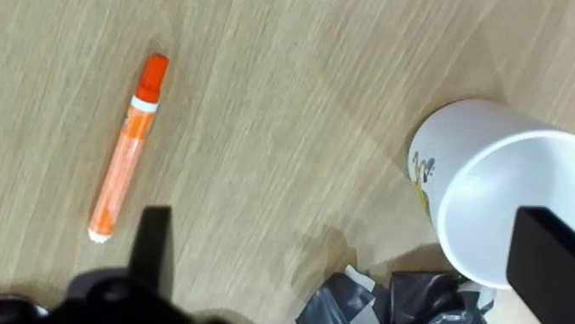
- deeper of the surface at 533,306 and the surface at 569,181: The surface at 569,181.
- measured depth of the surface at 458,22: 38.6 centimetres.
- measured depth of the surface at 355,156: 41.2 centimetres.
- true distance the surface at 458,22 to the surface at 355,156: 10.1 centimetres.
